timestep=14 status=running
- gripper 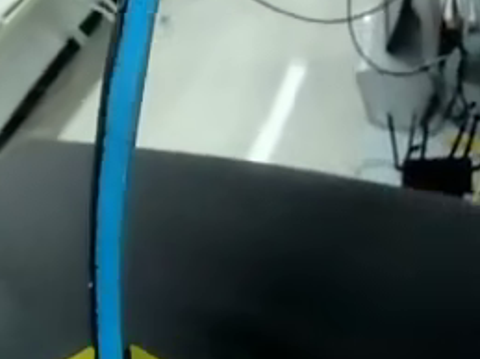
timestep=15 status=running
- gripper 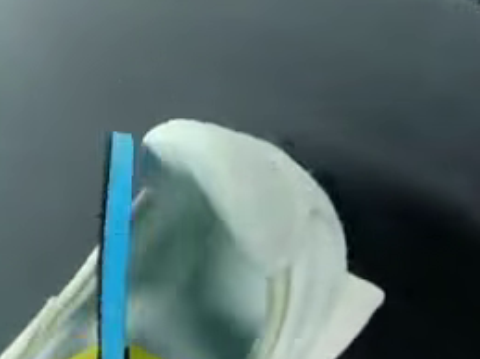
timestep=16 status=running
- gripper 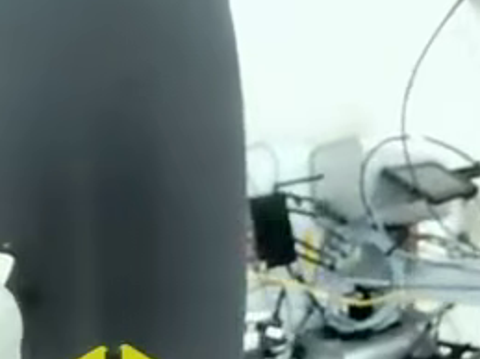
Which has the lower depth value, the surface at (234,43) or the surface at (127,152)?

surface at (127,152)

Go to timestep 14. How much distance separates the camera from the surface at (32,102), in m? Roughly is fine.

2.8

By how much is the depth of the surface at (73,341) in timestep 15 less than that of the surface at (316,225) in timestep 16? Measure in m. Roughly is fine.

1.0

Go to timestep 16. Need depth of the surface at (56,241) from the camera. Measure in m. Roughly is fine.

0.2

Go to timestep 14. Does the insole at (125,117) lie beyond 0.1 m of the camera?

no

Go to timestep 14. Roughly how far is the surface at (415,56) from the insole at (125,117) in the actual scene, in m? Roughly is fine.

1.0

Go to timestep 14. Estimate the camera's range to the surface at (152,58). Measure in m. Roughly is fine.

2.3

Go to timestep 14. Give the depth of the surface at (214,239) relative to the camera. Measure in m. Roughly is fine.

0.3

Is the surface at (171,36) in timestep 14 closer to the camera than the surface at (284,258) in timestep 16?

no

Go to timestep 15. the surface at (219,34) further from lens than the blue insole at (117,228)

yes

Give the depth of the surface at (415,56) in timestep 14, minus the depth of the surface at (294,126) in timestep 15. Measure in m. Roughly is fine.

0.7

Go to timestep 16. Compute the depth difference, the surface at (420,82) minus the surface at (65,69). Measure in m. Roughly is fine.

1.5

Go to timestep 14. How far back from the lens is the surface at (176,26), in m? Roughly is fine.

2.4

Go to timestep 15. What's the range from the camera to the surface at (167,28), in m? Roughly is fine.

0.3

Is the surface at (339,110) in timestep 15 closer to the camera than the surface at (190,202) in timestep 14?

yes

